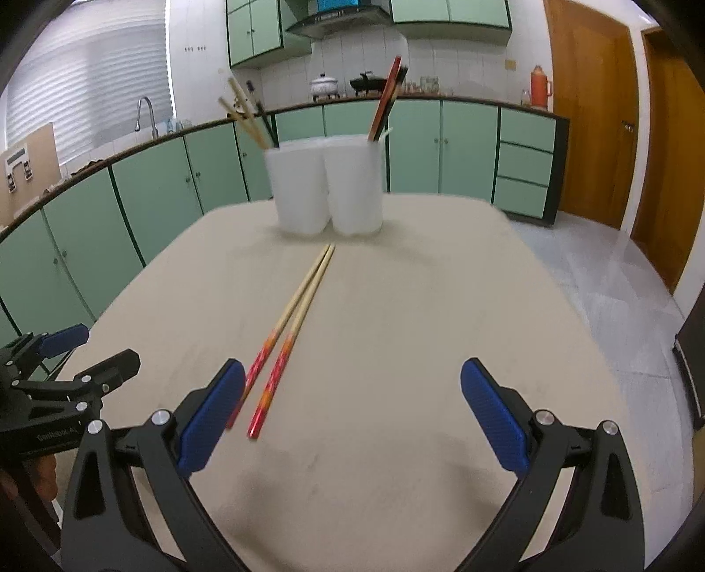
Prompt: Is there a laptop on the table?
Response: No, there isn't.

Prompt: What's the z-distance of the holder near (322, 190) from the camera (cm)?
Response: Somewhere near 32.6 cm.

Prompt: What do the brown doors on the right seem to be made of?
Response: The brown doors seem to be made of wood.

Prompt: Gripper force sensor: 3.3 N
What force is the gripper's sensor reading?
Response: The gripper's force sensor reads 3.3 N.

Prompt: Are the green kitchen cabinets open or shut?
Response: Shut

Prompt: Looking at this photo, would you say the spot at (210, 101) is nearer to the camera than the spot at (138, 162)?
Response: No.

